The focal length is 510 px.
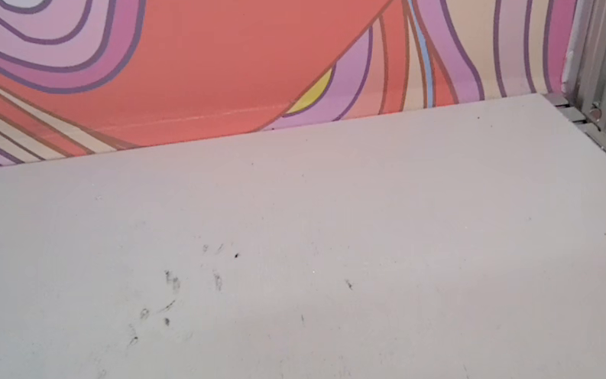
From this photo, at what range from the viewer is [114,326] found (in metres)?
0.275

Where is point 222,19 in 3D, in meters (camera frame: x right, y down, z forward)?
(-0.060, -0.123, 0.423)

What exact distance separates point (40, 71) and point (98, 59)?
45 millimetres

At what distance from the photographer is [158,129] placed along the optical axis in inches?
18.15

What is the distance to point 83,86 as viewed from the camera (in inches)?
17.35

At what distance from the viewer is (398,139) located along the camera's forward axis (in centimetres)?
39.6

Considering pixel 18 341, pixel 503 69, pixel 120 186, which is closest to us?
pixel 18 341

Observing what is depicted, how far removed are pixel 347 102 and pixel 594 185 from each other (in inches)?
8.64

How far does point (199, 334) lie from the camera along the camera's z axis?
0.263 m

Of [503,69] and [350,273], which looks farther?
[503,69]

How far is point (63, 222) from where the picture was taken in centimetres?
35.5

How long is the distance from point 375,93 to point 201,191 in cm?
18.3

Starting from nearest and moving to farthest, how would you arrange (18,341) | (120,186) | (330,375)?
(330,375) < (18,341) < (120,186)

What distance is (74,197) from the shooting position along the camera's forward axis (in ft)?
1.242

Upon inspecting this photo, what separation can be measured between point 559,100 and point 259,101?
273 mm

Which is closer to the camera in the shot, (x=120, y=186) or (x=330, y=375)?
(x=330, y=375)

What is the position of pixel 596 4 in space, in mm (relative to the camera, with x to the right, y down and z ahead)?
(249, -145, 420)

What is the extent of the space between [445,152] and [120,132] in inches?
10.73

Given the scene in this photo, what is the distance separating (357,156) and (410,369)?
184 mm

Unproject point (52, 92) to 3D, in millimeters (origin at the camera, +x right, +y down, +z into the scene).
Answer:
(-197, -71, 441)

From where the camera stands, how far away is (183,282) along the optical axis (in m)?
0.296

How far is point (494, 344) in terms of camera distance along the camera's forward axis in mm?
233
